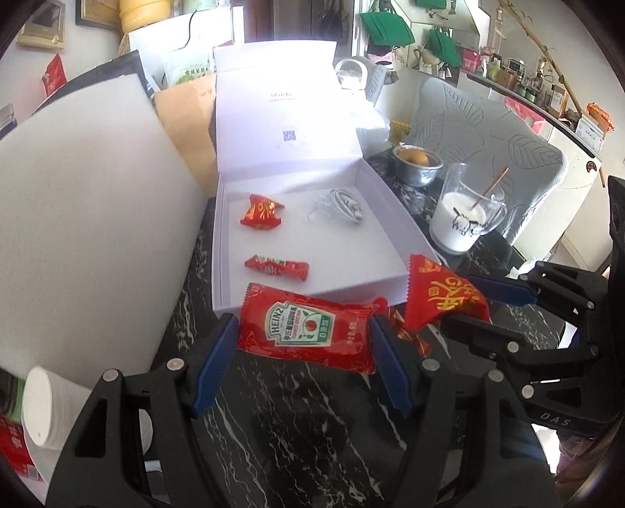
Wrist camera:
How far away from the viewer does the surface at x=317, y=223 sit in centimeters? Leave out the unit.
33
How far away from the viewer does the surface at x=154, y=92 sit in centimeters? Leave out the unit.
46
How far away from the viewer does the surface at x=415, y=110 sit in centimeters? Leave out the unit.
199
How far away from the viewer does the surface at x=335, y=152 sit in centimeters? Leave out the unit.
35
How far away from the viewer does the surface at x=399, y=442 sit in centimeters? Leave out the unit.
15
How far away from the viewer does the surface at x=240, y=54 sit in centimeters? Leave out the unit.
31
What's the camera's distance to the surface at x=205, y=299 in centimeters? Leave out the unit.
26
